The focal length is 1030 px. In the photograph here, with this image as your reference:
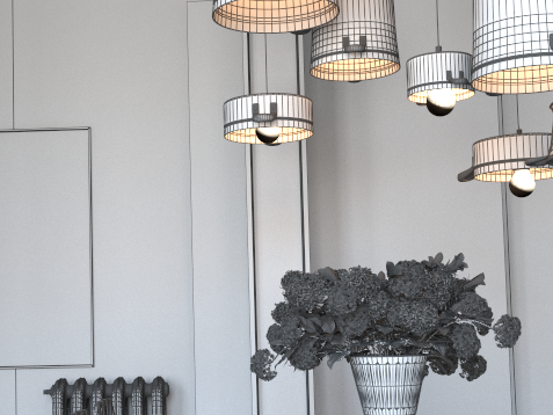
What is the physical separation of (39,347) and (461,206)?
7.90ft

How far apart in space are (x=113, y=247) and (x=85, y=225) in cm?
20

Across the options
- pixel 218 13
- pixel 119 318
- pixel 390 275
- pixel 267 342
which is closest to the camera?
pixel 390 275

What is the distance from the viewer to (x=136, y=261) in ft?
18.5

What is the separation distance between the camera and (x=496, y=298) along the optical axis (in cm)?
548

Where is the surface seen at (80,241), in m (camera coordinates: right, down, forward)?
(-1.09, 0.19, 5.64)

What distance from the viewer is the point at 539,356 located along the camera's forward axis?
5.62 meters

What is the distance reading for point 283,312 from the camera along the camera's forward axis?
10.7 feet

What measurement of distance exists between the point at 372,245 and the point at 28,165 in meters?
1.95

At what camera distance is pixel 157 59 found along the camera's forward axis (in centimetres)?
578

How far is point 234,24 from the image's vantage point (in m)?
3.53

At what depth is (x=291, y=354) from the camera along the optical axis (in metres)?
3.11

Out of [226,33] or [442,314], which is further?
[226,33]

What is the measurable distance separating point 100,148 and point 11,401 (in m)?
1.48

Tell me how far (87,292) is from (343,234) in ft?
4.72

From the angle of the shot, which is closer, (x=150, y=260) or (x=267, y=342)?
(x=267, y=342)

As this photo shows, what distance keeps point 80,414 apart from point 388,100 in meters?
3.10

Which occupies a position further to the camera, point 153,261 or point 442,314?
point 153,261

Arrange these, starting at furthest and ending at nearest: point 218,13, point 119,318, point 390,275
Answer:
1. point 119,318
2. point 218,13
3. point 390,275

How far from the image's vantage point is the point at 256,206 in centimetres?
506

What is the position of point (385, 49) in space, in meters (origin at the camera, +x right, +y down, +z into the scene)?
(0.37, -0.54, 3.60)

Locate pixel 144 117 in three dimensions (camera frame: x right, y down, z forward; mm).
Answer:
(-741, -502, 5740)

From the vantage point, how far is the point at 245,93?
16.6ft
